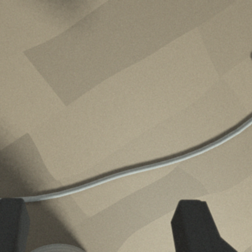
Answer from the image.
Tell me the distance between the camera and the surface at 141,119.
(A) 462 mm (B) 195 mm (C) 300 mm (D) 710 mm
(B)
In terms of depth, which comes first from the camera: the surface at 86,211 or the surface at 2,55?
(A) the surface at 86,211 (B) the surface at 2,55
(B)
In this picture, how far from the camera is the surface at 163,124?
(A) 288 mm (B) 200 mm (C) 139 mm
(B)
what is distance of the surface at 13,161 to the camera
(A) 39 mm (B) 189 mm (C) 414 mm (D) 86 mm
(B)
Say the depth of the surface at 3,186.
(A) 194 mm (B) 126 mm
(A)
distance from camera to the surface at 189,142?
(A) 122 mm (B) 210 mm
(B)
